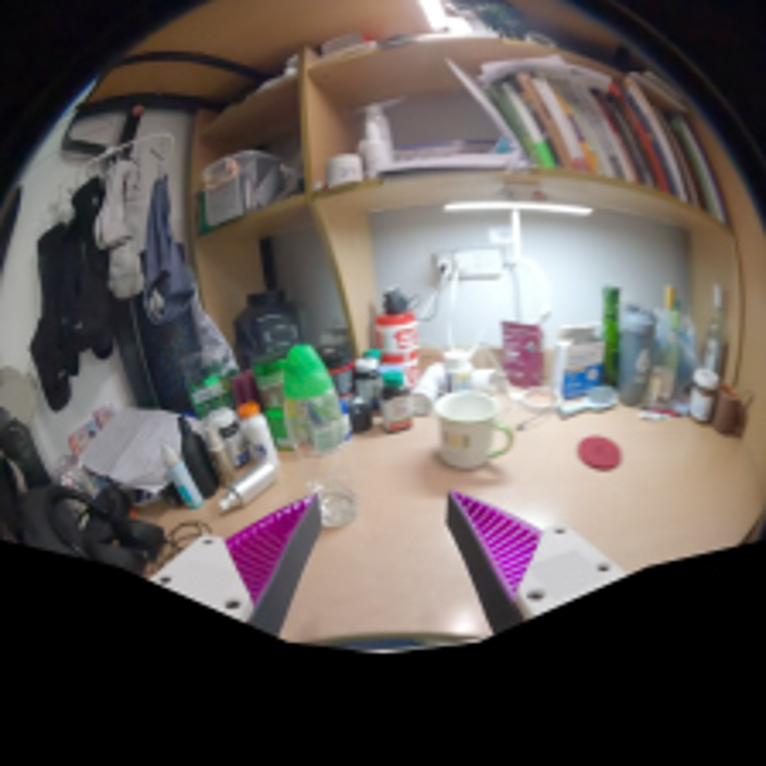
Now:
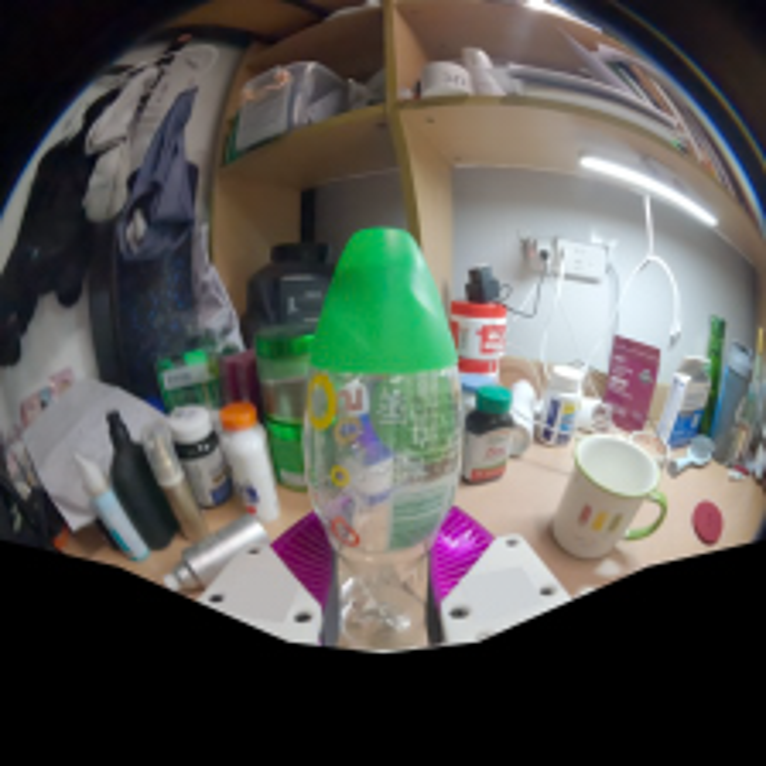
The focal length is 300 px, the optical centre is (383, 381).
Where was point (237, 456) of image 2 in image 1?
[251, 430]
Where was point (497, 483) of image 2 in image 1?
[409, 431]
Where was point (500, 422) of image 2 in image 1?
[399, 392]
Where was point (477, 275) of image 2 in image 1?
[388, 296]
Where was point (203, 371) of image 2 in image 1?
[219, 388]
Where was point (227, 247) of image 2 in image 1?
[213, 298]
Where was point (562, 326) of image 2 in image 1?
[472, 316]
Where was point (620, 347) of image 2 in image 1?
[506, 328]
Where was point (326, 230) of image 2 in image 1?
[283, 267]
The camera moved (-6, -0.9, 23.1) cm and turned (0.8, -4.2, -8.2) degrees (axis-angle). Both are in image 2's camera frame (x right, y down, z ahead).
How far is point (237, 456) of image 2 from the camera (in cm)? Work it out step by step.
Match in image 1: (251, 430)
Lens distortion: too large to triangulate
Depth by eye ≈ 24.0 cm
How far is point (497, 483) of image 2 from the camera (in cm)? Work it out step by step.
Match in image 1: (409, 431)
Lens distortion: too large to triangulate
Depth by eye ≈ 32.0 cm
